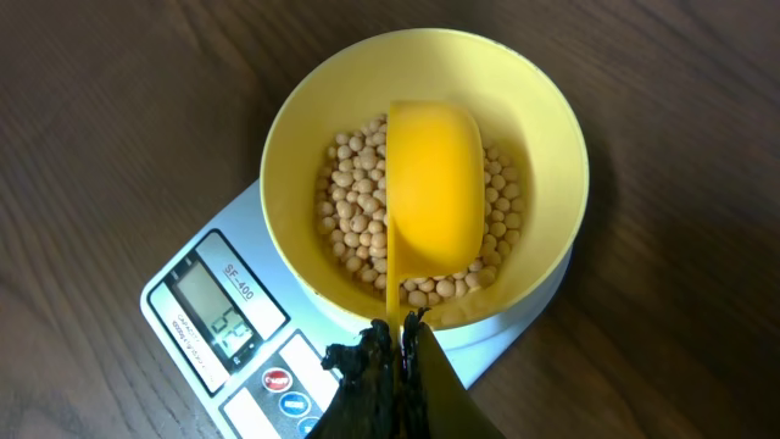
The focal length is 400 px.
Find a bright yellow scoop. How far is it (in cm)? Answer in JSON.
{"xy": [434, 170], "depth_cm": 11.6}
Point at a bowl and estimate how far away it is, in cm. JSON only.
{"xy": [440, 65], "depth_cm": 17.0}
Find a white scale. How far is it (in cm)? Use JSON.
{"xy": [245, 333], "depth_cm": 19.9}
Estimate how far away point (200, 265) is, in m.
0.212
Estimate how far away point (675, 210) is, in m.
0.213
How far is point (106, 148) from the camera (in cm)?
26.7
